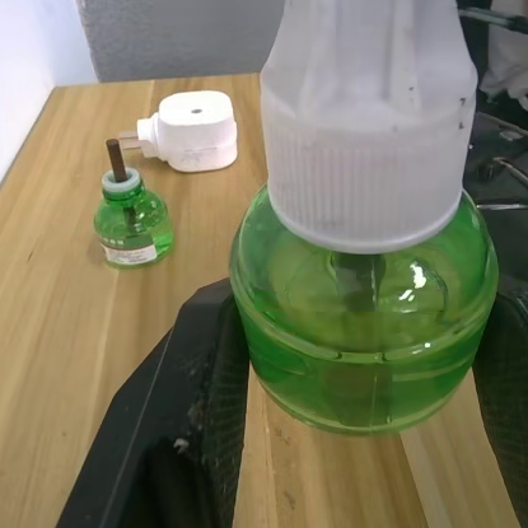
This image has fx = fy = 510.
Prompt: From the camera's view, would pushing the white cap near (370, 75) on its left side make it slide toward the green liquid bottle near (132, 225)?
Response: no

Prompt: If the green liquid bottle near (132, 225) tows the white cap near (370, 75) behind it, which way is the pair heading in the image, right or left?
Response: left

